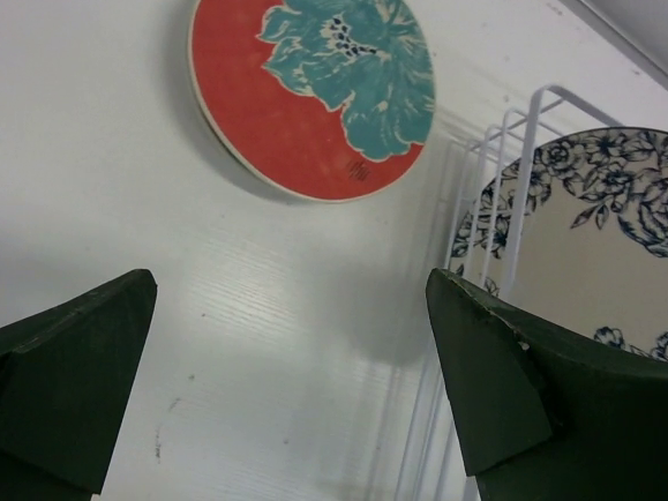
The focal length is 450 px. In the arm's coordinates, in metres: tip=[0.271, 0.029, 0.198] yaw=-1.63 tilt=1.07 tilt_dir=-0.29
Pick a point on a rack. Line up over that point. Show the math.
Rack: pixel (432, 471)
Spot straight below the gripper: (193, 288)
Offset right in the picture ≈ 0.213 m
Offset up in the picture ≈ -0.164 m
Picture right, in the arm's axes = (cos(yaw), sin(yaw)) = (cos(-1.63), sin(-1.63)) = (-0.059, -0.998)
Picture up, in the arm's axes = (-sin(yaw), cos(yaw)) = (0.998, -0.059)
Move = offset right · picture right + offset up · picture up = 0.213 · (-0.059, -0.998) + (-0.164) · (0.998, -0.059) = (-0.176, -0.203) m
Goal = tip + move = (0.271, 0.029) + (-0.176, -0.203) = (0.095, -0.174) m
Length of the move = √((-0.176)² + (-0.203)²) = 0.269 m
Lined up before moving (within 0.02 m)? 0.269 ≥ 0.02, so no
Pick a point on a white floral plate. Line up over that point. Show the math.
White floral plate: pixel (593, 275)
Spot straight below the gripper: (193, 288)
Offset right in the picture ≈ 0.258 m
Offset up in the picture ≈ 0.006 m
Picture right, in the arm's axes = (cos(yaw), sin(yaw)) = (cos(-1.63), sin(-1.63)) = (-0.059, -0.998)
Picture up, in the arm's axes = (-sin(yaw), cos(yaw)) = (0.998, -0.059)
Move = offset right · picture right + offset up · picture up = 0.258 · (-0.059, -0.998) + 0.006 · (0.998, -0.059) = (-0.009, -0.258) m
Goal = tip + move = (0.271, 0.029) + (-0.009, -0.258) = (0.262, -0.229) m
Length of the move = √((-0.009)² + (-0.258)²) = 0.258 m
Lined up before moving (within 0.02 m)? 0.258 ≥ 0.02, so no
